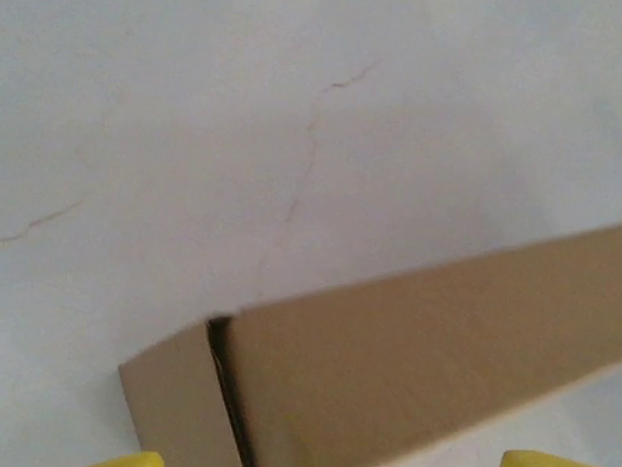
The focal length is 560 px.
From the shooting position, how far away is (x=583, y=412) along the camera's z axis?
1.292ft

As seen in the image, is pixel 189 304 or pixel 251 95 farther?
pixel 251 95

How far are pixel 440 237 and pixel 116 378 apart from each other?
0.750ft

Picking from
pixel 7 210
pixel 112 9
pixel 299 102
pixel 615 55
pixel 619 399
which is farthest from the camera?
pixel 615 55

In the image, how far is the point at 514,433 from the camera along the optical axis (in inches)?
14.22

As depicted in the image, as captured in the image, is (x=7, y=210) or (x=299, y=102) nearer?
(x=7, y=210)

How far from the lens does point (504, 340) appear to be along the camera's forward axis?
0.155 meters

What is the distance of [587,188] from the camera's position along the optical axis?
0.471m

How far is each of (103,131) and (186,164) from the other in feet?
0.153

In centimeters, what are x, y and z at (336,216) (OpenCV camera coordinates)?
(1.6, -1.0, 35.3)

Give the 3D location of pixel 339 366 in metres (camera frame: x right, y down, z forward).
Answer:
(0.007, 0.032, 0.132)

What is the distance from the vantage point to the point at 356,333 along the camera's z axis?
0.460ft

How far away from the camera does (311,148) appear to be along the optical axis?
1.181 ft

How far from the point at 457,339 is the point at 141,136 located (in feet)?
0.745

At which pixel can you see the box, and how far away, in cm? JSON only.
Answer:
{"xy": [464, 344], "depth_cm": 14.9}

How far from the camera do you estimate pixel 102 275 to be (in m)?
0.282

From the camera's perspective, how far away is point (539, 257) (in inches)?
7.29

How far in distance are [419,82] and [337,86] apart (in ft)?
0.239
